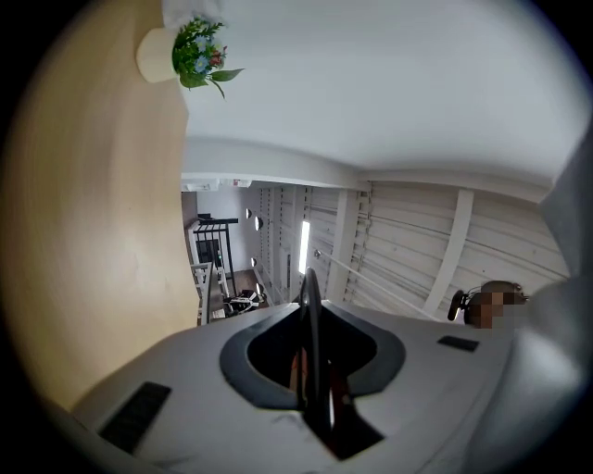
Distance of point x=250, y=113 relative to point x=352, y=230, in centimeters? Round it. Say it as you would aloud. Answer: Two hundred nineteen centimetres
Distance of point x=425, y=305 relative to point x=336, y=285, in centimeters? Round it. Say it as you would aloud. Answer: One hundred sixty-four centimetres
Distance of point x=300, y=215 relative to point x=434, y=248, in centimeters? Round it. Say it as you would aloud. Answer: Three hundred seventeen centimetres
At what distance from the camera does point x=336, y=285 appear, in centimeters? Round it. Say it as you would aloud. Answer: Two hundred sixty-three centimetres
